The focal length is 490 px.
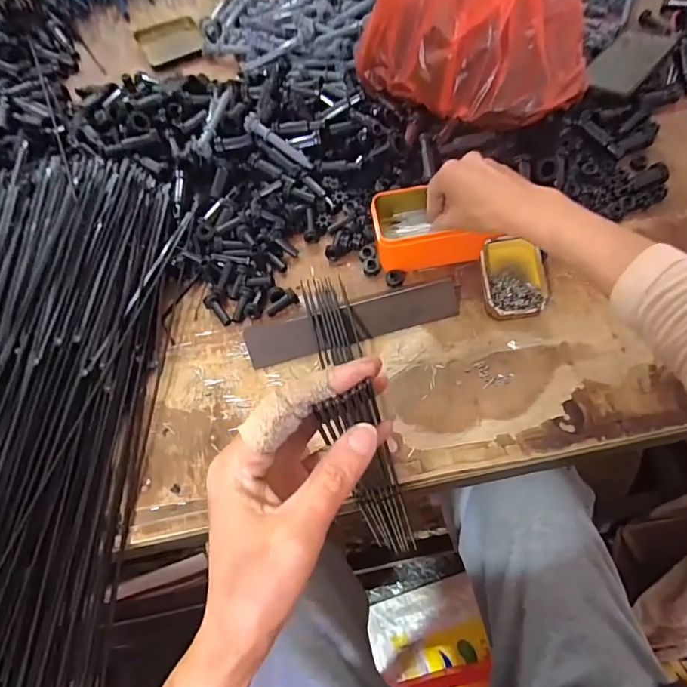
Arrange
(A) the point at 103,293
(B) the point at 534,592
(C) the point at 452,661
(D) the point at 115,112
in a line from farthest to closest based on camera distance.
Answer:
(C) the point at 452,661 → (D) the point at 115,112 → (A) the point at 103,293 → (B) the point at 534,592

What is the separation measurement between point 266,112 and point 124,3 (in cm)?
43.0

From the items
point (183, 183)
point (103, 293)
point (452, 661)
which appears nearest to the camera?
point (103, 293)

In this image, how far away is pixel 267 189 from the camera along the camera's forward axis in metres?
0.599

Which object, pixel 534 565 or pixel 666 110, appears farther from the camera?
pixel 666 110

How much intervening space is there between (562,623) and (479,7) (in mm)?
583

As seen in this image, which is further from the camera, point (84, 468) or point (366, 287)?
point (366, 287)

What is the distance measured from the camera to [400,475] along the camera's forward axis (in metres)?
0.431

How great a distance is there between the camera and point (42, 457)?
44.5 centimetres

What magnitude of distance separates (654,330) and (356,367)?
0.816ft

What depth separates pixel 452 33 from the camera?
0.505 m

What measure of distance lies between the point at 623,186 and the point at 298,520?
0.533 meters

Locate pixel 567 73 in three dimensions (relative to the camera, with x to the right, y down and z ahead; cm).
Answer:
(25.1, -29.4, 55.3)

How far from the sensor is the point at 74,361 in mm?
479

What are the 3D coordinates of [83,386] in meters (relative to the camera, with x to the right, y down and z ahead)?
(-0.236, 0.044, 0.473)

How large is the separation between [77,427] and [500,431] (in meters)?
0.387

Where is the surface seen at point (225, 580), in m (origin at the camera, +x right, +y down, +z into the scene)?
(-0.055, 0.113, 0.226)

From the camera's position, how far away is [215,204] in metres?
0.597

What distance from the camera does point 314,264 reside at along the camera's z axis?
56.8cm

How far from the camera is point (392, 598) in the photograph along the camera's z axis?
100.3cm

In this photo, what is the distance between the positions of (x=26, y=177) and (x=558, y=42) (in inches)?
23.54

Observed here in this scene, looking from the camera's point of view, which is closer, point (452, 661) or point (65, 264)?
point (65, 264)

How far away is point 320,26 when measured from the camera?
2.367 feet
